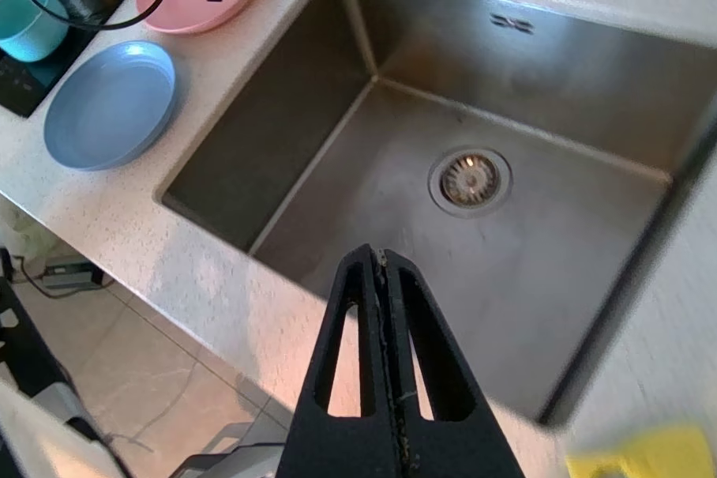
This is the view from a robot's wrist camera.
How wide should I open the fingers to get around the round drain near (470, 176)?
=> Approx. 4.6 in.
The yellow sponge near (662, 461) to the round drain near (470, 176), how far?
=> Approx. 19.1 in.
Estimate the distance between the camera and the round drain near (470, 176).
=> Approx. 29.7 in.
